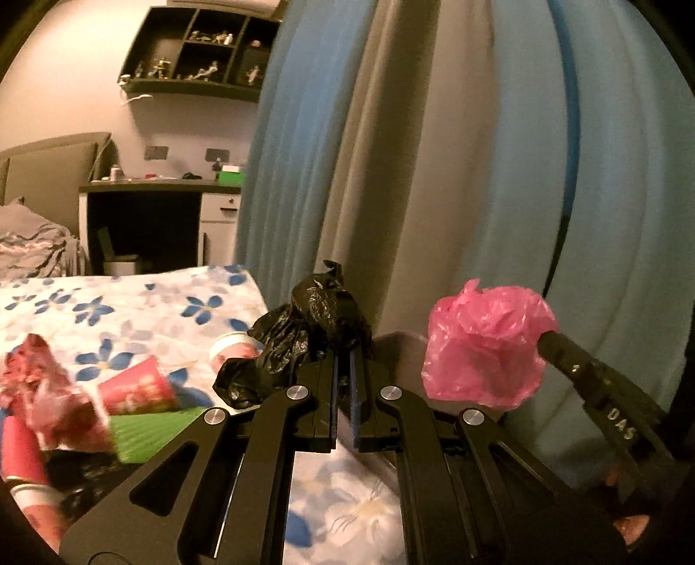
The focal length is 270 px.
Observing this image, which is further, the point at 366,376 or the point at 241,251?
the point at 241,251

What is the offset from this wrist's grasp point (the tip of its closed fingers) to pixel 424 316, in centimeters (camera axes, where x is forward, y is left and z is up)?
(31.7, -14.1, -3.4)

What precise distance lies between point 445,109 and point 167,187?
1271 millimetres

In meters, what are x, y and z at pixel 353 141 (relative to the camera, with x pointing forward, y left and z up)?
(0.461, -0.018, 0.260)

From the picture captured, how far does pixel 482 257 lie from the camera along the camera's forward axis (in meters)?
0.369

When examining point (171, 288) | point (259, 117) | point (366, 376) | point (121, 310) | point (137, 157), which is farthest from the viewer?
point (137, 157)

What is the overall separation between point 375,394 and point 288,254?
61.9 cm

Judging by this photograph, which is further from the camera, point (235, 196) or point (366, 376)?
point (235, 196)

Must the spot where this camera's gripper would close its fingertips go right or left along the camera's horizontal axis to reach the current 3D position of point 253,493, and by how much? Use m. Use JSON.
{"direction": "left", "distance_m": 0.020}

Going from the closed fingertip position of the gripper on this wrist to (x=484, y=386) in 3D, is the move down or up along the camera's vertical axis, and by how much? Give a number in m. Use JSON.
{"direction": "down", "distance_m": 0.040}

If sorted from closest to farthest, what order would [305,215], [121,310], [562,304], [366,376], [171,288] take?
[366,376], [562,304], [121,310], [171,288], [305,215]

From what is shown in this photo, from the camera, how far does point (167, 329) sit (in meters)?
0.357

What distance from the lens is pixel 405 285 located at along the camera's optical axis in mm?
447

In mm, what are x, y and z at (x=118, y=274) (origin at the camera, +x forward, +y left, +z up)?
(1122, 1305, 15)

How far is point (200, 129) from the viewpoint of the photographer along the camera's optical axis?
55.89 inches

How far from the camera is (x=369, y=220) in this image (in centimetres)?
44.7

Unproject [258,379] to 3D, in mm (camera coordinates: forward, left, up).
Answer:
(121, 43, -51)

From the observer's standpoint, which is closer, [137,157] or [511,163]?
[511,163]

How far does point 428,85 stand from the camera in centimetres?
35.3

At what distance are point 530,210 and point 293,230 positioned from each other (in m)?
0.523

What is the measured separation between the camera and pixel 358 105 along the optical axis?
1.460ft

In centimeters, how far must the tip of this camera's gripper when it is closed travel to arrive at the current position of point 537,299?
14.0

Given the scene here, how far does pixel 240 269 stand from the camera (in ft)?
1.894

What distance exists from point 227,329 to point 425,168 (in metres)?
0.417

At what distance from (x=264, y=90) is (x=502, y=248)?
4.278 ft

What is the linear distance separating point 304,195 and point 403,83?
13.41 inches

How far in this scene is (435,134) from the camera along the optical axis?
0.360 meters
